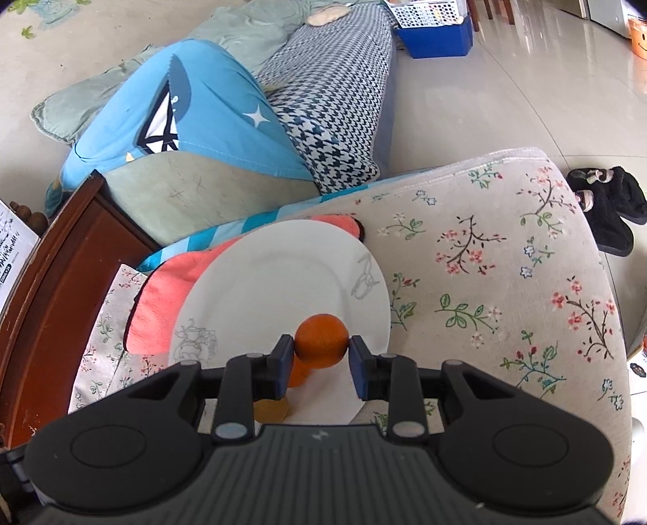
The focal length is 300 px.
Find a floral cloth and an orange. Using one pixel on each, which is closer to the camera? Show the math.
Floral cloth: at (484, 248), depth: about 19.9 cm
Orange: at (322, 336), depth: about 13.6 cm
Depths: 13.6 < 19.9
Answer: orange
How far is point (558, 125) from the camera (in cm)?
61.6
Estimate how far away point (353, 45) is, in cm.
67.8
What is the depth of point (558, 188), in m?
0.192
